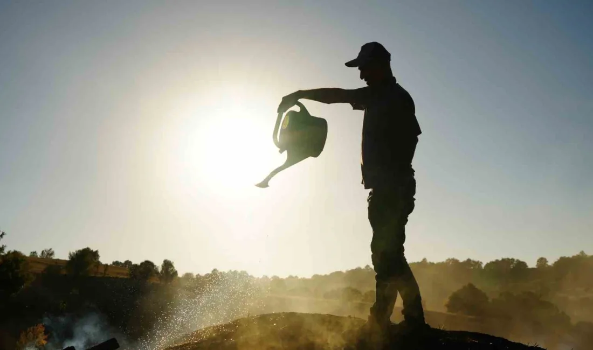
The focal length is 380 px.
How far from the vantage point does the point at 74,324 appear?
193 feet

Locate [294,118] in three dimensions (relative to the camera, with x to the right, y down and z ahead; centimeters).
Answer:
(-3, -76, 503)

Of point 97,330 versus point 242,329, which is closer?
point 242,329

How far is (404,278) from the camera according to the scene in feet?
13.7

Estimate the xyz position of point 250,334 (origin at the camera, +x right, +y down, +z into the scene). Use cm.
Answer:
(-71, 249, 589)

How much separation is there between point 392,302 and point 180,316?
82763 millimetres

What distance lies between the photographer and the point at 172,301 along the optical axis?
79000mm

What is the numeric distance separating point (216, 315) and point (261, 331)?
67.8 metres

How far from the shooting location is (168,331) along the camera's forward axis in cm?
6494

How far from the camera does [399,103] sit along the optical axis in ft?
14.4

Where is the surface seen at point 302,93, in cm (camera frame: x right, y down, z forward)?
(8, -99, 462)

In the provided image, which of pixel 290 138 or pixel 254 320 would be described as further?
pixel 254 320

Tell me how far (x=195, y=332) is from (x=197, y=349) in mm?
3205

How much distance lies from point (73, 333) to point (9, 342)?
9.25 meters

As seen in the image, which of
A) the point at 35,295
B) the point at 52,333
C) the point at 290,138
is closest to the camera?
the point at 290,138

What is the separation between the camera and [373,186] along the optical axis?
432 cm

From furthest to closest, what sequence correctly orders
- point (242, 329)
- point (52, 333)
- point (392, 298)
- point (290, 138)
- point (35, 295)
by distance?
point (35, 295) > point (52, 333) > point (242, 329) > point (290, 138) > point (392, 298)

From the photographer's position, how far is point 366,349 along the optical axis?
401 centimetres

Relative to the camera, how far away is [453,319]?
55.9 metres

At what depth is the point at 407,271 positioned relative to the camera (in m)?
4.25

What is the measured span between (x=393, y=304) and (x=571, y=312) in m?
85.4

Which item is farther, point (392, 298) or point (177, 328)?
point (177, 328)

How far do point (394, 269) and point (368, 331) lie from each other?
0.76m
